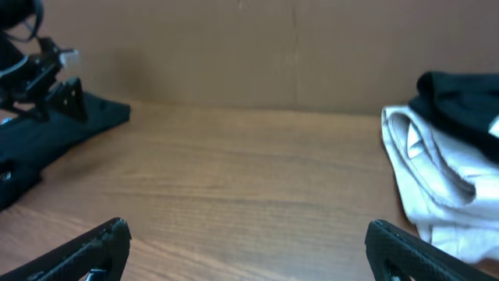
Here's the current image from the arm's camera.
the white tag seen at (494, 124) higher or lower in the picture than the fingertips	higher
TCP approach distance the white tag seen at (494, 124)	18.8 cm
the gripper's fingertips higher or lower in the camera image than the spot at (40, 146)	lower
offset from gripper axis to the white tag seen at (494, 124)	27.1 cm to the right, then 2.8 cm down
